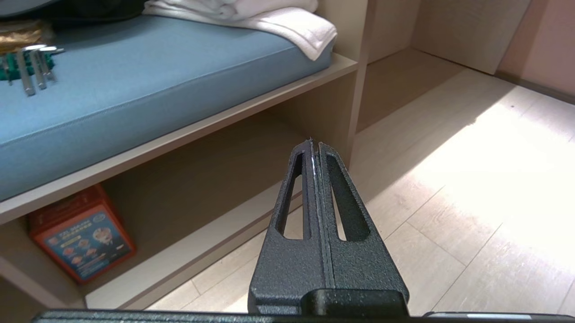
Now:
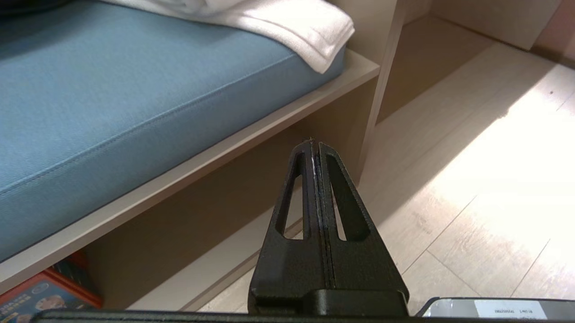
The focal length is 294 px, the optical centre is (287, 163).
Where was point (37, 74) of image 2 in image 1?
[125, 51]
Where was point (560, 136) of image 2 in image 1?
[519, 139]
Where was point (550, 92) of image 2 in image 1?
[512, 106]
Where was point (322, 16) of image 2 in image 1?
[314, 22]
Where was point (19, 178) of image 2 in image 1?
[122, 101]
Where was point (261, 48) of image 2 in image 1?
[272, 41]
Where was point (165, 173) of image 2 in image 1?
[205, 119]
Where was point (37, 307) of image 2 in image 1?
[93, 235]
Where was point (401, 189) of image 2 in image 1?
[384, 177]
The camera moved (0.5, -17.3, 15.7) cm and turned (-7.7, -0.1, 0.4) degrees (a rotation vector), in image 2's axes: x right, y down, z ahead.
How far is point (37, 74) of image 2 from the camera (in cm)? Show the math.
Same point in image 1: (125, 51)
Lens distortion: small
With the camera's turn undone = (125, 51) rotated by (7.7, 0.1, -0.4) degrees = (114, 4)
Disparity in x = 114 - 37 = 77 px
Pixels from centre = 114 - 287 = -173 px
Depth = (focal length * move right - pixels from centre * move ahead) / disparity = (294 * 0.5 - (-173) * 15.7) / 77 = (147 - (-2716.1)) / 77 = 2863.1 / 77 = 37.2 cm
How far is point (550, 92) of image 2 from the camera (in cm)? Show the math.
Same point in image 1: (512, 106)
Lens distortion: small
With the camera's turn undone = (512, 106) rotated by (7.7, 0.1, -0.4) degrees = (521, 62)
Disparity in y = 62 - 92 = -30 px
Pixels from centre = 62 - 163 = -101 px
Depth = (focal length * move down - pixels from centre * move ahead) / disparity = (294 * (-17.3) - (-101) * 15.7) / (-30) = (-5086.2 - (-1585.7)) / (-30) = -3500.5 / (-30) = 116.7 cm
